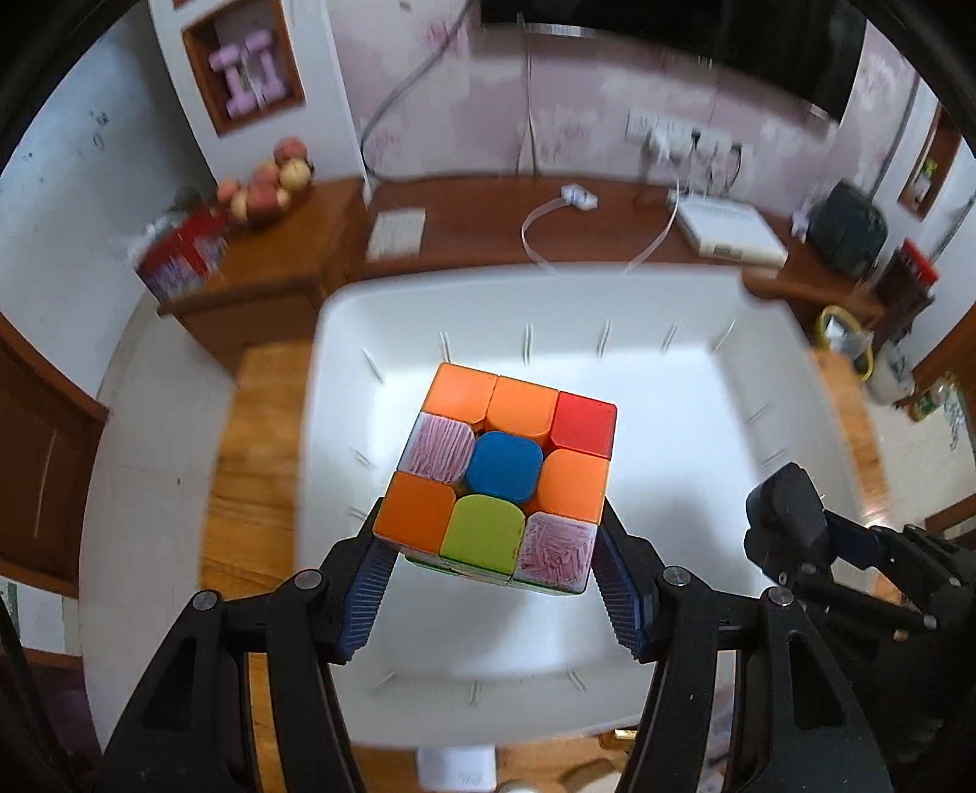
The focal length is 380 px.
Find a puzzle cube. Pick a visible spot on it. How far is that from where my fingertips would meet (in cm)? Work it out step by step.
Where the fingertips would meet: pixel (488, 505), depth: about 13.1 cm
Puzzle cube: pixel (498, 476), depth: about 9.7 cm
Forward = object depth - fingertip depth = 9.7 - 13.1 = -3.4 cm
Right of the fingertips: about 0.3 cm
Down from the fingertips: about -1.7 cm
Straight-line distance = sqrt(forward^2 + right^2 + down^2) = sqrt((-3.4)^2 + 0.3^2 + (-1.7)^2) = 3.8 cm
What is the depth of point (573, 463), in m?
0.099
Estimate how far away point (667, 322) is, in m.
0.239
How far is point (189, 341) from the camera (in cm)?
117.8
